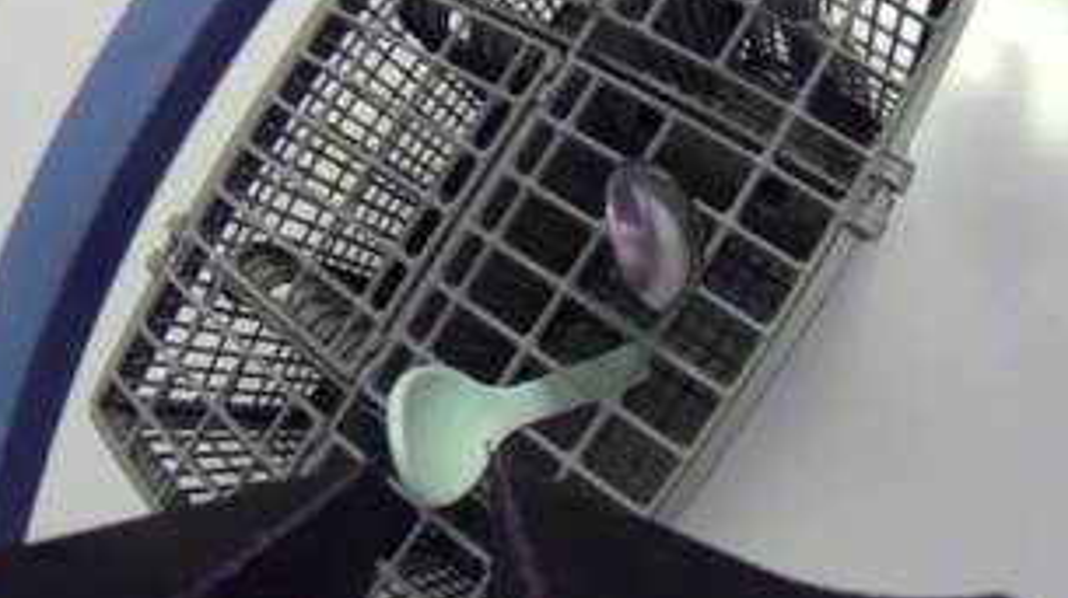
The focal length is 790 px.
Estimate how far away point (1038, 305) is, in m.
0.225
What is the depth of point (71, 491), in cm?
37.2
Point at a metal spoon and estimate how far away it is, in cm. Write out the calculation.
Pixel: (649, 225)
Edge pixels: (636, 163), (668, 306)
Apparent size = sqrt((668 - 636)^2 + (306 - 163)^2) = 147 px
Actual size ≈ 2.6 cm
Depth = focal length * actual size / apparent size = 790 * 2.6 / 147 = 14.0 cm
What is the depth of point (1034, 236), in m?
0.228
